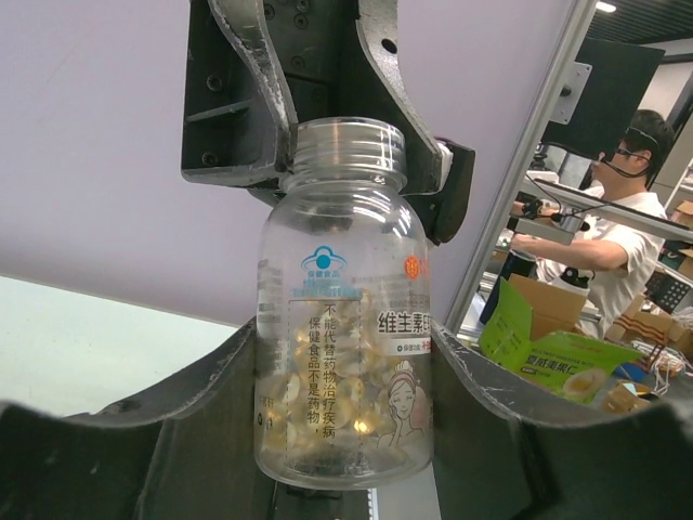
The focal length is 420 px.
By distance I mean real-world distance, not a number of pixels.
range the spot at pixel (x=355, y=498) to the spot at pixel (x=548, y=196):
0.688 m
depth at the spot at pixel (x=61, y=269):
0.850 m
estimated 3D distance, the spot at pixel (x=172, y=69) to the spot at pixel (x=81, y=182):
0.277 m
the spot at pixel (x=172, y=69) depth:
0.707 m
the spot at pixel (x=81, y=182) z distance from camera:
0.782 m
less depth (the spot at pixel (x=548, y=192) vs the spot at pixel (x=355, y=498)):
the spot at pixel (x=355, y=498)
